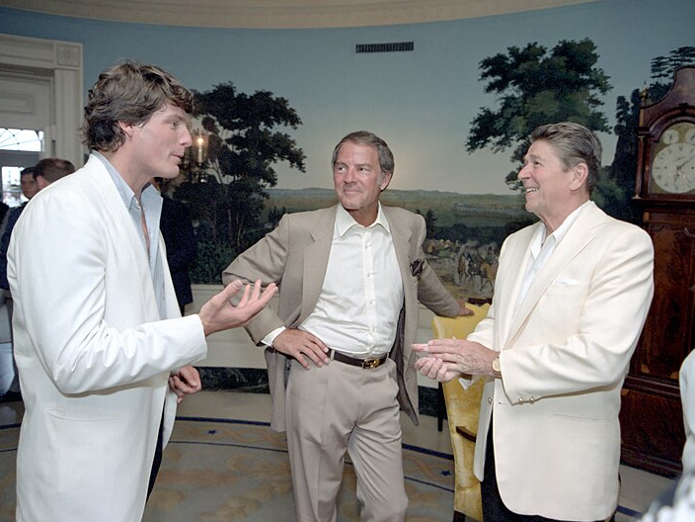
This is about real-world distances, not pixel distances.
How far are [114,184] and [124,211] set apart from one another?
0.09 metres

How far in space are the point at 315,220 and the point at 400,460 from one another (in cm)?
116

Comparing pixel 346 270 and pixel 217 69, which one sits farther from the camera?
pixel 217 69

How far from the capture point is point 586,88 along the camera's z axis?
493cm

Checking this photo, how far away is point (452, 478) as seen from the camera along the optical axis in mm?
3843

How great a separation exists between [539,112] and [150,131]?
4.26 m

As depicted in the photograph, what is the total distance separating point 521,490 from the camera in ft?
6.56

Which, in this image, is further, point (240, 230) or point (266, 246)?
point (240, 230)

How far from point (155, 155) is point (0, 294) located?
6038mm

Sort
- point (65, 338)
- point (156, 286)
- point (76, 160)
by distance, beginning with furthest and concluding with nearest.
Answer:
point (76, 160) → point (156, 286) → point (65, 338)

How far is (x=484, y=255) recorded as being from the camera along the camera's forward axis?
5453 millimetres

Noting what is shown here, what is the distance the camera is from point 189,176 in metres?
6.06

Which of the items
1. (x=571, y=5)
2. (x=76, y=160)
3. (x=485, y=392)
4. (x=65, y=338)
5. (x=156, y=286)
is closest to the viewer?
(x=65, y=338)

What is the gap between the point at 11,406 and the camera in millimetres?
5044

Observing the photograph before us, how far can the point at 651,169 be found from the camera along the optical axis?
386 cm

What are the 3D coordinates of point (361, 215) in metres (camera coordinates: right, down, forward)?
(0.07, -0.21, 2.65)

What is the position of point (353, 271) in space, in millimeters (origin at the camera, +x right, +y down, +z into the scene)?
(30, 47, 2603)

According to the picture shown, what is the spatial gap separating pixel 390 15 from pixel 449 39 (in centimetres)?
65

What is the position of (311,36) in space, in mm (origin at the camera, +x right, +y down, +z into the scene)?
(-368, -2305, 5953)

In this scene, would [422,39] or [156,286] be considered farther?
[422,39]

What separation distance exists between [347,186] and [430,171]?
3267mm

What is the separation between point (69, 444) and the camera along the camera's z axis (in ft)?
4.86

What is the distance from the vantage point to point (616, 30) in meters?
4.81
